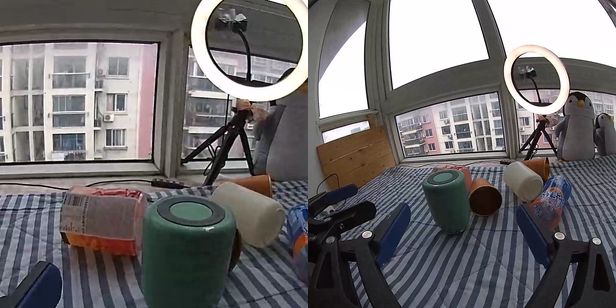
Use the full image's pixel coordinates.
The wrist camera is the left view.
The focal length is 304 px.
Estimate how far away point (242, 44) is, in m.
0.622
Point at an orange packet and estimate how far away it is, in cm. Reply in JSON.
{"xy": [103, 218], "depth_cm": 34.1}
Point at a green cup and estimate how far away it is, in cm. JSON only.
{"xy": [185, 263], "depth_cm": 22.2}
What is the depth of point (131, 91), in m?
0.682
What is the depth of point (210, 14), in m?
0.543
